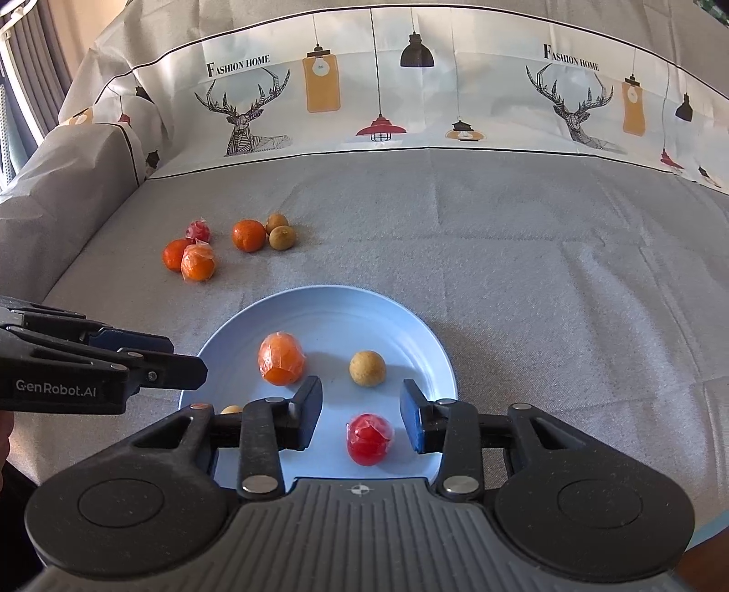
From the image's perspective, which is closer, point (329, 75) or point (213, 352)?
point (213, 352)

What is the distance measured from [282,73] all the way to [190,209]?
30.4cm

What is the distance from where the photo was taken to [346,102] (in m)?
0.523

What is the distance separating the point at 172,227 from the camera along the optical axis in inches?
16.27

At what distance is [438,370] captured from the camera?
0.757ft

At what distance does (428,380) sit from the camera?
9.26 inches

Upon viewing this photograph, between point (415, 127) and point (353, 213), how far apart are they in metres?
0.249

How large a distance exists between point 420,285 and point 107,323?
0.349 meters

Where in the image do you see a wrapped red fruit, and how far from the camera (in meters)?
(369, 440), 0.197 meters

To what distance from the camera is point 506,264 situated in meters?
0.314

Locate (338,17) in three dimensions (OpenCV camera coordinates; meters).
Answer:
(-0.040, -0.491, 0.426)

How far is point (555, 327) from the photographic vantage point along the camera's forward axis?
26.4 cm

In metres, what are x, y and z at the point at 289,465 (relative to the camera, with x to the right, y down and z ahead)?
(-0.050, 0.112, 0.215)

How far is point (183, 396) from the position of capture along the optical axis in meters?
0.226

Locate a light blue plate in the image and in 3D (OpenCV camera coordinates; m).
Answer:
(328, 305), at (-0.027, 0.001, 0.284)

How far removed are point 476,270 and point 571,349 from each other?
11.9 cm

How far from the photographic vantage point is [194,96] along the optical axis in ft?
1.698

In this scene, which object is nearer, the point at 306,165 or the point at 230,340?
the point at 230,340

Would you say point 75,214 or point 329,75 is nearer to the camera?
point 75,214
